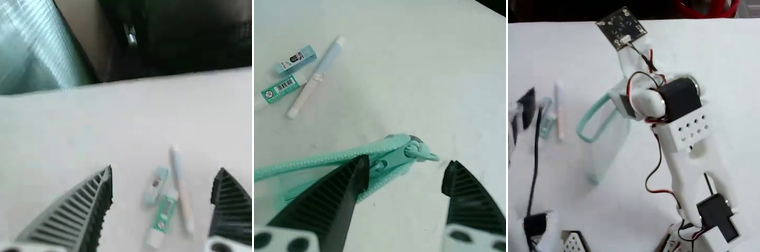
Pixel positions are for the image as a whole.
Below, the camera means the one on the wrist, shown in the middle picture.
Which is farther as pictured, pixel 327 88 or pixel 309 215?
pixel 327 88

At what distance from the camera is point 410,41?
0.30 metres

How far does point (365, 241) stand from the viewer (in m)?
0.27

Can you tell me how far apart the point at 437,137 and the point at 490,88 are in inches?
3.80

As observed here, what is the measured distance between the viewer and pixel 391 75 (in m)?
0.30

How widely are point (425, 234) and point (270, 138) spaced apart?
0.21m

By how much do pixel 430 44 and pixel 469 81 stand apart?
0.07 m

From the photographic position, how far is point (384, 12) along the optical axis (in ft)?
1.00

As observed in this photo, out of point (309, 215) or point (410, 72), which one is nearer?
point (309, 215)

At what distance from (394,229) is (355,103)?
15.5cm

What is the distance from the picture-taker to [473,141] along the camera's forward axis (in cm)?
29.6

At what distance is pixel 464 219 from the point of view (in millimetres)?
87

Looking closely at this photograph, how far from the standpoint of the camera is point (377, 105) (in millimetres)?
291

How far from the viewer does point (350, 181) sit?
0.358 ft

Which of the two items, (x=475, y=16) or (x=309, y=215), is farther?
(x=475, y=16)

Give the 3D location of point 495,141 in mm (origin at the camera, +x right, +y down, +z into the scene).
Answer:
(144, 19, 300)

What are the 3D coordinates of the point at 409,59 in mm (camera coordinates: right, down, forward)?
(37, -85, 302)
